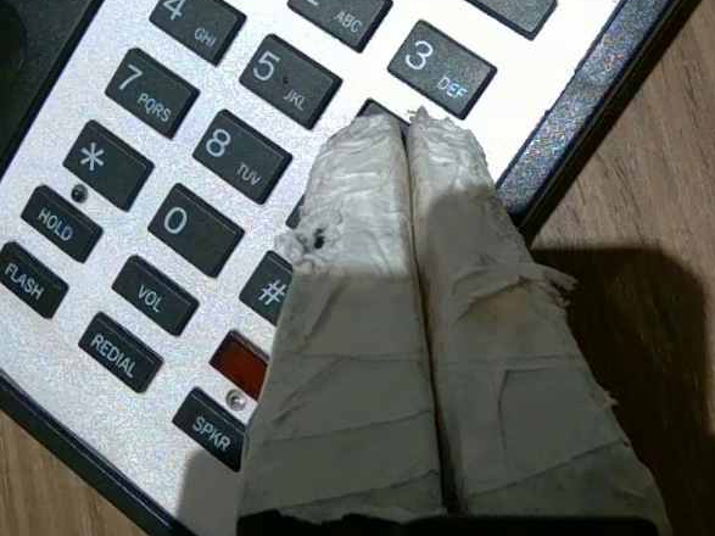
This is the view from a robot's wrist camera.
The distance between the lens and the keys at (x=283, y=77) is 12.7cm.
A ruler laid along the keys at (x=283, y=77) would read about 1.4cm.
